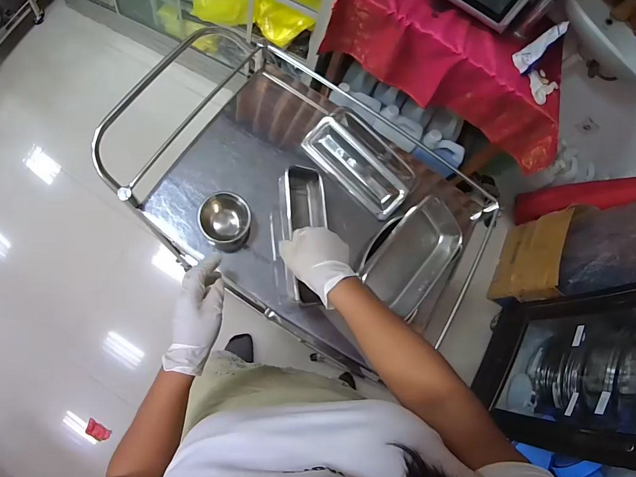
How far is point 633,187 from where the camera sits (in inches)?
57.08

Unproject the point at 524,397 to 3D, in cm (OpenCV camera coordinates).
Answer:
(72.9, 59.8, 115.1)

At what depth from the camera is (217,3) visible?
114.4cm

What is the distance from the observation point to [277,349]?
1323mm

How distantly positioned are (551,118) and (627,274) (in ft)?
2.109

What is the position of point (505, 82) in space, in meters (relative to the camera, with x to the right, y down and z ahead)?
(0.511, -0.408, 0.881)

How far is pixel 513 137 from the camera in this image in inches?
41.06

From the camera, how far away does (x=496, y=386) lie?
3.950ft

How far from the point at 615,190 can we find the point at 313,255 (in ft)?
5.778

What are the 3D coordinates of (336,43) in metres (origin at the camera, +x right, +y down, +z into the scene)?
(0.056, -0.583, 1.043)

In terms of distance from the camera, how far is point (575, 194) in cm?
149.7

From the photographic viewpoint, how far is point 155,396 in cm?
40.4

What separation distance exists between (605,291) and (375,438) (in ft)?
4.039

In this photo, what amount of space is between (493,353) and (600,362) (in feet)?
1.720

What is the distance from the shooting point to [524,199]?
5.123 ft

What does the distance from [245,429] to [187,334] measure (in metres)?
0.201

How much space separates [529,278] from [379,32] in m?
1.034

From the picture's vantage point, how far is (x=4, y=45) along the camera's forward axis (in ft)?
4.387
